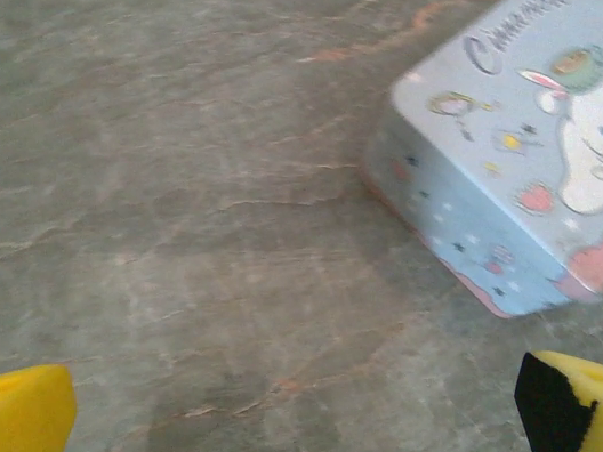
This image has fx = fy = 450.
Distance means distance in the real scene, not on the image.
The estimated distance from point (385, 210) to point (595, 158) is 0.11 metres.
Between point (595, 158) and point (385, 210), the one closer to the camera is point (595, 158).
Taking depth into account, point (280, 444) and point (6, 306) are 0.15 metres apart.
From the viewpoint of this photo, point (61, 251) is 0.23 metres away.
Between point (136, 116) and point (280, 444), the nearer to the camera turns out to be point (280, 444).
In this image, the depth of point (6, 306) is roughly 0.22 metres.
